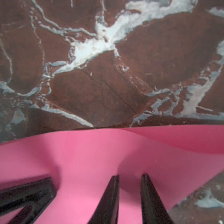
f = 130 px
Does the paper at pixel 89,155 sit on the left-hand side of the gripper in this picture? yes
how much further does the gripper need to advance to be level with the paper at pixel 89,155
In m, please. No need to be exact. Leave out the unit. 0.01
